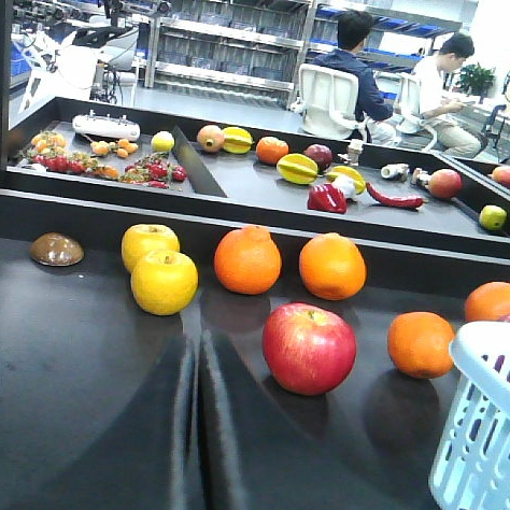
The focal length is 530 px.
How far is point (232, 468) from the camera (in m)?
0.071
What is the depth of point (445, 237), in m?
0.958
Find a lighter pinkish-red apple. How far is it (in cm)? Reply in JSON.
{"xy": [307, 346], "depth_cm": 53.8}
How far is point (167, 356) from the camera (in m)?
0.108
